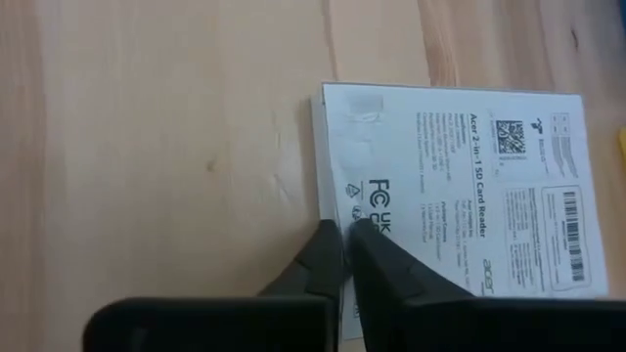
Operator: What depth does the camera see the surface at (x=87, y=15) at? No need to be exact. Use a full sentence.
Robot: The range from the camera to the surface at (x=87, y=15) is 3 inches.
Operator: Range to the surface at (x=579, y=27)? No need to be exact. Use a full sentence.
Robot: The camera is separated from the surface at (x=579, y=27) by 5 inches.
Operator: Is distance camera to the surface at (x=286, y=115) smaller than 9 inches?
Robot: yes
Operator: Please identify which of the surface at (x=252, y=222) and the surface at (x=380, y=267) is nearest the camera. Use a full sentence.
Robot: Between the surface at (x=252, y=222) and the surface at (x=380, y=267), the lens is nearest to the surface at (x=380, y=267).
Operator: Who is nearer to the camera, the surface at (x=602, y=136) or the surface at (x=337, y=284)? Use a full sentence.
Robot: Of the two, the surface at (x=602, y=136) and the surface at (x=337, y=284), the one nearest the camera is the surface at (x=337, y=284).
Operator: Roughly how far is the surface at (x=286, y=115) from the surface at (x=87, y=15) in the actual scene? No need to be exact. Reply in plain English.
Robot: Straight-line distance, the surface at (x=286, y=115) to the surface at (x=87, y=15): 2 inches.
